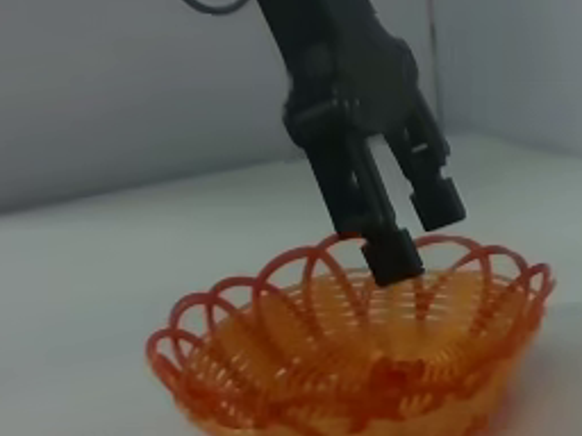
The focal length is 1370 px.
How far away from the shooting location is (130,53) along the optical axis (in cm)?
92.5

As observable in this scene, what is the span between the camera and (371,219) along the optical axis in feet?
1.543

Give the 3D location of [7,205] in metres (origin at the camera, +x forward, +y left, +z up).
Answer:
(0.907, 0.183, 0.008)

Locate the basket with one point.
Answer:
(346,382)

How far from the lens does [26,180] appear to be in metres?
0.909

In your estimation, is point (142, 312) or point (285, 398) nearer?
point (285, 398)

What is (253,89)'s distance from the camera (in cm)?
96.7

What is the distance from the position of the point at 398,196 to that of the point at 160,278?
0.598 feet

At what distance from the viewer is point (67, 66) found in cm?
90.9

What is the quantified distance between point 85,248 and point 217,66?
22.0 cm

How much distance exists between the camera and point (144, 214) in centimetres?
85.0

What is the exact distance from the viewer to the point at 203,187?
0.918m

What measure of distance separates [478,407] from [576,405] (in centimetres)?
6.1

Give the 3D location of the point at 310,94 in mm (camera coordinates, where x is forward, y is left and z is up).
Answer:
(459, -6, 41)

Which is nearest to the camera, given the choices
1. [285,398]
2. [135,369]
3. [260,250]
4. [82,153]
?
[285,398]

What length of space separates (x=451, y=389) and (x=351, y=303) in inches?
4.11

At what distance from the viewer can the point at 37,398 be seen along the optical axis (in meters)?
0.549
